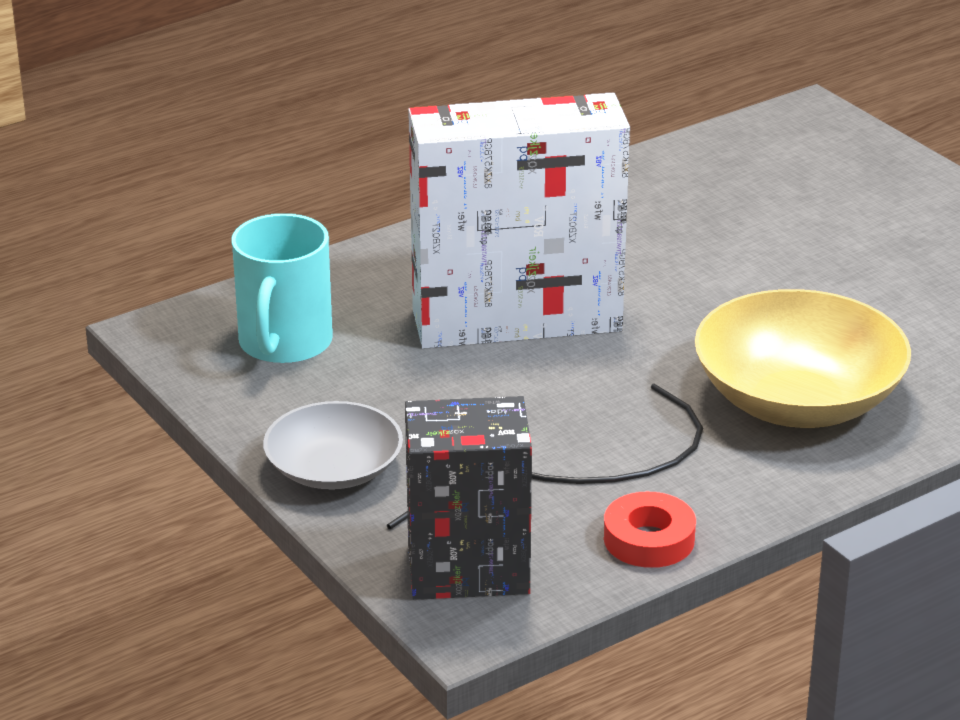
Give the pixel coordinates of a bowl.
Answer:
[333, 444]

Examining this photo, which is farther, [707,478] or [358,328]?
[358,328]

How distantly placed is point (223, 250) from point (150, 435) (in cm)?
53.5

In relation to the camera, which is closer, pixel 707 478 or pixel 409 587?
pixel 409 587

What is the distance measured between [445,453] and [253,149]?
2.675 m

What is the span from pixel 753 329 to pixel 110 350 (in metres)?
0.531

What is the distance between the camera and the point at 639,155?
2263mm

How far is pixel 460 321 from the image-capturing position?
197.4cm

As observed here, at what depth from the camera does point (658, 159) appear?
7.402ft

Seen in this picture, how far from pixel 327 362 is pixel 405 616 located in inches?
13.18

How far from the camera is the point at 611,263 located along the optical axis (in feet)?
6.450

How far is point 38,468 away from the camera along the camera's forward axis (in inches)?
135.67

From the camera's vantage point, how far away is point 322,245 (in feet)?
6.351

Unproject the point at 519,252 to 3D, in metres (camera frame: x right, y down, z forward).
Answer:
(0.032, -0.087, 1.946)

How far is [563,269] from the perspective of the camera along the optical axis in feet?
6.436

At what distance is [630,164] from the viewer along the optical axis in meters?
2.248

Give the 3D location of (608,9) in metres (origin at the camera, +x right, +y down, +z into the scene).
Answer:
(0.254, -0.693, 4.735)
